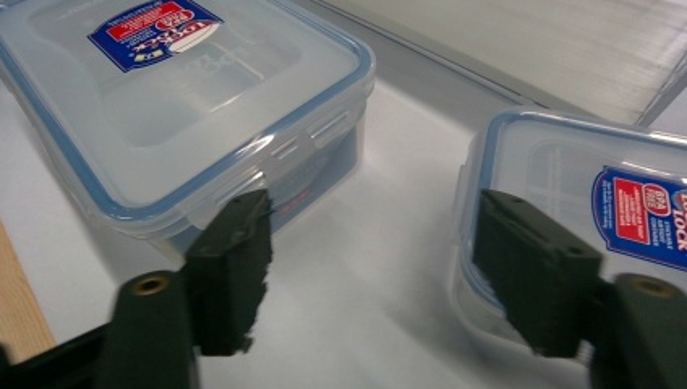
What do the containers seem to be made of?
Clear plastic

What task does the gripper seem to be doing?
It seems to be reaching toward containers on a table, perhaps to pick one up.

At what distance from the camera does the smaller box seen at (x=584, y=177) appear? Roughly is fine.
I'd say 13 centimetres.

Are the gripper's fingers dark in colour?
Yes, the gripper's fingers are dark.

